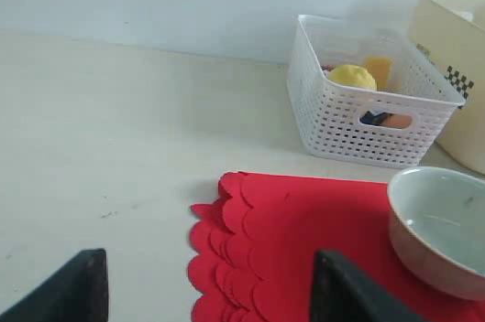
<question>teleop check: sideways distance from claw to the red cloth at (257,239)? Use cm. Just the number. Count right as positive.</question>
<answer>+3.7</answer>
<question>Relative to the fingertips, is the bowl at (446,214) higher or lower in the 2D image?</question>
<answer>Higher</answer>
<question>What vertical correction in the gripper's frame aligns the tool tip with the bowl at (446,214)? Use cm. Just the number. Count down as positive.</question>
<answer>+11.3</answer>
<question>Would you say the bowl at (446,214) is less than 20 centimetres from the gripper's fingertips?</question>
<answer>No</answer>
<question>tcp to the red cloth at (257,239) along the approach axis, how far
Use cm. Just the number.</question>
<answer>22.1</answer>
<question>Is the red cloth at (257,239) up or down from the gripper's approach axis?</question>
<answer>down</answer>
